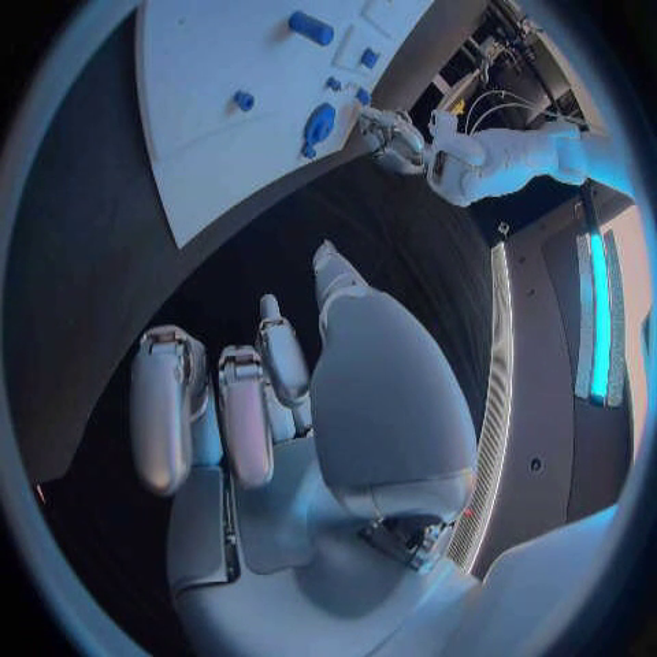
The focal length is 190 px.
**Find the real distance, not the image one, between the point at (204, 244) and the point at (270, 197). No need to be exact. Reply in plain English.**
The distance is about 6 inches.

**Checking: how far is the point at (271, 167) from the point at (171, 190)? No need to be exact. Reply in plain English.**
That's roughly 6 inches.

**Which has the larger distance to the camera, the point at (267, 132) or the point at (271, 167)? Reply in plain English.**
Looks like the point at (271, 167).

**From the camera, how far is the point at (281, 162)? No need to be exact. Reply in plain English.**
Roughly 9 inches from the viewpoint.

